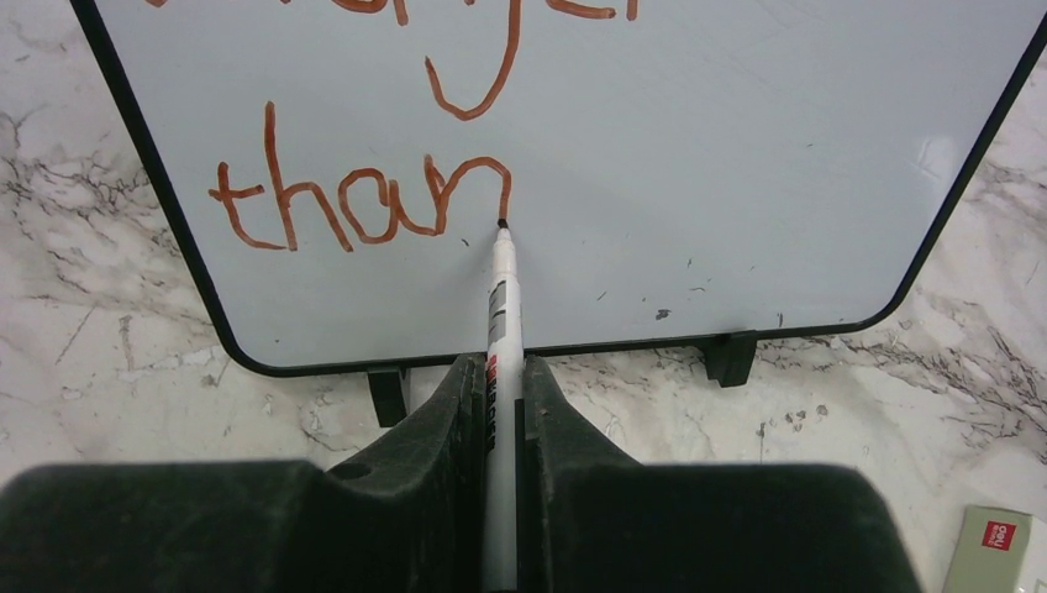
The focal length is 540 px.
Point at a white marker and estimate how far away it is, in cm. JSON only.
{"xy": [503, 305], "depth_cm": 16.1}
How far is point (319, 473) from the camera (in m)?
0.040
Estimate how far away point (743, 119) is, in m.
0.177
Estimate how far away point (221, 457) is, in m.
0.237
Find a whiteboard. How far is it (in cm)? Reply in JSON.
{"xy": [725, 145], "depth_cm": 18.2}
